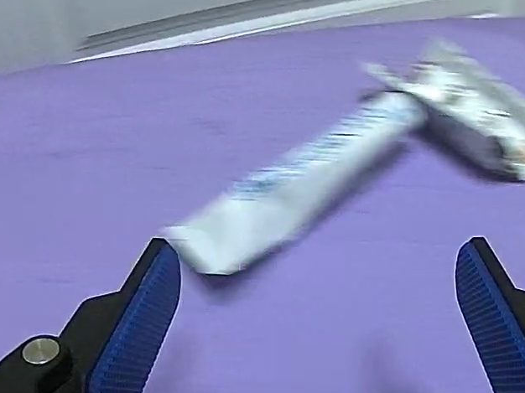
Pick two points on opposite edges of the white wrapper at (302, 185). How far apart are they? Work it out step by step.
Physical span ≈ 3.1 cm
Opposite edges: (284, 157), (321, 214)
Span in pixels = √((321 - 284)² + (214 - 157)²) = 68 px
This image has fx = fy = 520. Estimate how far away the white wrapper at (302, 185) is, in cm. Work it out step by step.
Distance = focal length · physical span / span in pixels = 520 · 3.1 / 68 = 23.7 cm
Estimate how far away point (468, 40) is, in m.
0.373
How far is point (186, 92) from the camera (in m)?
0.333
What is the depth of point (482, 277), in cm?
10.1
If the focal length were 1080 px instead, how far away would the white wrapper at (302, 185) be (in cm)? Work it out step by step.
Distance = focal length · physical span / span in pixels = 1080 · 3.1 / 68 = 49.2 cm
